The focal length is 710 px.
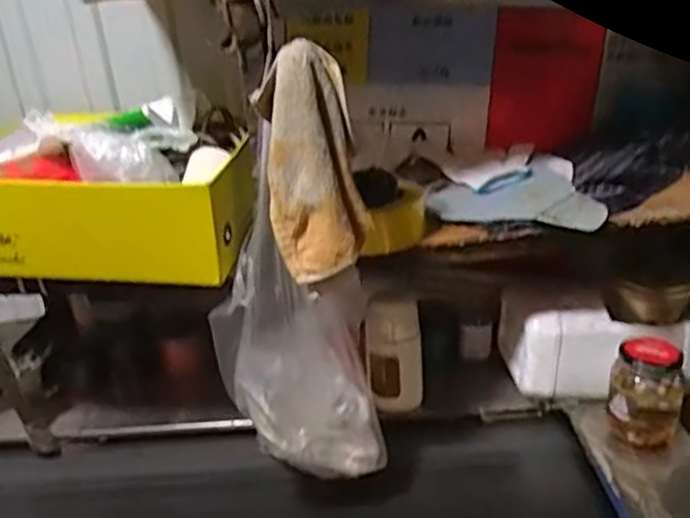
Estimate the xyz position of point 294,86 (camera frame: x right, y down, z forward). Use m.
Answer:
(-0.047, -0.163, 0.671)

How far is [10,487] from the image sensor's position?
0.952 m

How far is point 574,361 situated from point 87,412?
678 millimetres

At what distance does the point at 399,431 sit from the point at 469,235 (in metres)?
0.285

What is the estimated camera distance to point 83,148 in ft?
2.757

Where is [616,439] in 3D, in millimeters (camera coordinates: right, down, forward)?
(344, 228, 898)

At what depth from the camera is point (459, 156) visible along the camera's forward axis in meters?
1.057

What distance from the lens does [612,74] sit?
102.1cm

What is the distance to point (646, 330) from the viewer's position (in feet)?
3.027

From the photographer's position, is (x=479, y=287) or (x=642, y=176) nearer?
(x=642, y=176)

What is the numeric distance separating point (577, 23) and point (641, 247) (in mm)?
324

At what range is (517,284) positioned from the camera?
3.436 feet

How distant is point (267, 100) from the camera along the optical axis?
694mm

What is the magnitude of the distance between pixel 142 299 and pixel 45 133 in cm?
29.1

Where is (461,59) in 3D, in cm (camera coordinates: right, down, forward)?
(16.5, -28.3, 100.8)

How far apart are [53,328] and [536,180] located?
726mm

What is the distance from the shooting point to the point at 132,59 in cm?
106.0

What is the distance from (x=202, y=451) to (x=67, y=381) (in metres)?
0.282

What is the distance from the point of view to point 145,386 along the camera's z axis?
116.1cm
